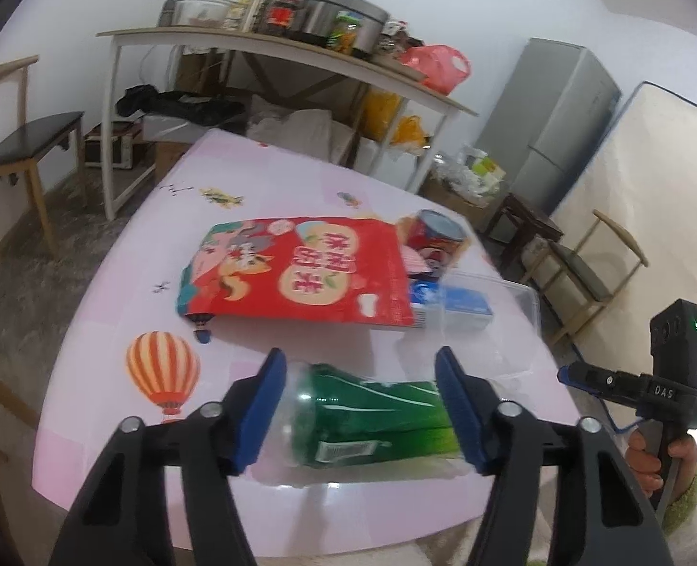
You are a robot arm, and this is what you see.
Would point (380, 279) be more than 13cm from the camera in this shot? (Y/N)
Y
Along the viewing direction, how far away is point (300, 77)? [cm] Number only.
143.9
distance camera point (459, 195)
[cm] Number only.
154.7
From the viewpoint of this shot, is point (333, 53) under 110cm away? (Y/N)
Y
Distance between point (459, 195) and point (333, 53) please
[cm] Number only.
117.6
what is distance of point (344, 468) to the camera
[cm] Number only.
18.8
